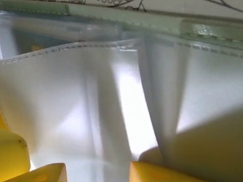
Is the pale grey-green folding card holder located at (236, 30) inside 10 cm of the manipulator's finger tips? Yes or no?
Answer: yes
